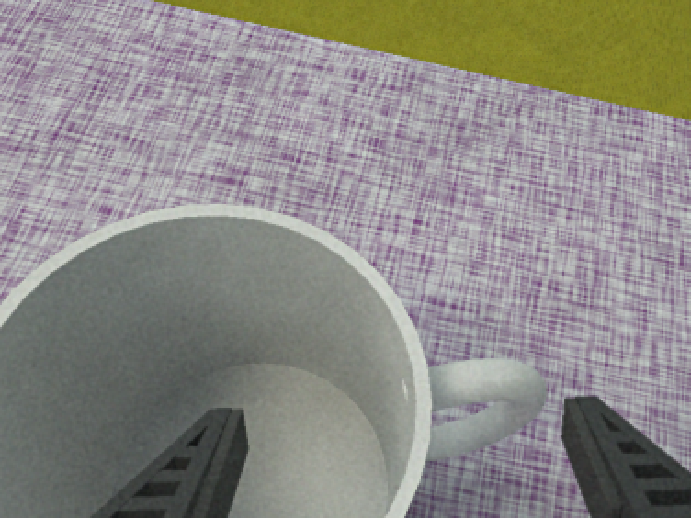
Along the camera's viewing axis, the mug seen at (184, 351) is 21.1cm out.
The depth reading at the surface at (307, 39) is 31.3cm.
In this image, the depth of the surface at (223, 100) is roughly 29.5cm.
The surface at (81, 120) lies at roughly 28.9cm from the camera.
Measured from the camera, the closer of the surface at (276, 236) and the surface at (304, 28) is the surface at (276, 236).
